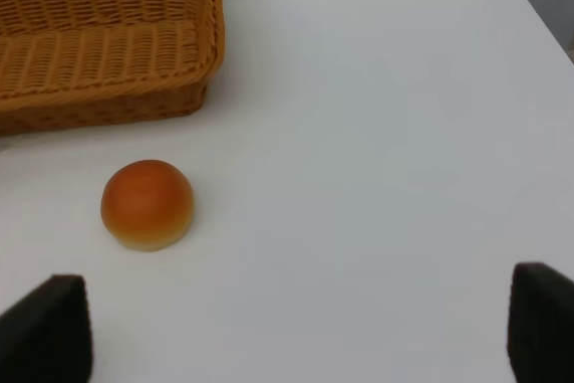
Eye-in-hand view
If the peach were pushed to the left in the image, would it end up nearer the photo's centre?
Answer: no
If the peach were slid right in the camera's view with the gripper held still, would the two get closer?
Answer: yes
